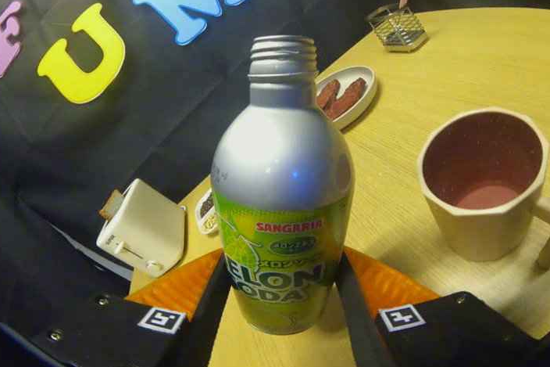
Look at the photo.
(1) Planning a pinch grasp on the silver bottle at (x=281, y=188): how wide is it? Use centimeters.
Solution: approximately 5.4 cm
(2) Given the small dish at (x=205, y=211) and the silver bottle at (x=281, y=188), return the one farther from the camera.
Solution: the small dish
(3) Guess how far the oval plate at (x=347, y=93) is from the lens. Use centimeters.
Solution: approximately 45.7 cm
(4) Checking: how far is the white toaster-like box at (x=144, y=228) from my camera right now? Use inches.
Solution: approximately 14.5 in
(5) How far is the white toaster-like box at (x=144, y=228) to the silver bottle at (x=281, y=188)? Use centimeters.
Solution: approximately 39.3 cm
